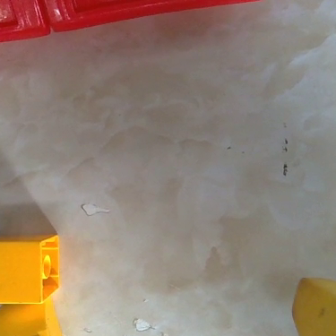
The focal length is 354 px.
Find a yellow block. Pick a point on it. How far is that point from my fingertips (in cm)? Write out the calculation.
Where the fingertips would meet: pixel (121, 296), depth ≈ 9.3 cm
Yellow block: pixel (16, 269), depth ≈ 18.1 cm
Ahead = object depth − fingertip depth = 18.1 − 9.3 = 8.8 cm
Right of the fingertips ≈ -5.3 cm
Down from the fingertips ≈ 1.9 cm
Distance = √(ahead² + right² + down²) = √(8.8² + (-5.3)² + 1.9²) = 10.4 cm
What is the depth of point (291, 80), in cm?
20.5
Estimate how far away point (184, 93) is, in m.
0.211
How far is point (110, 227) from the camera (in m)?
0.209
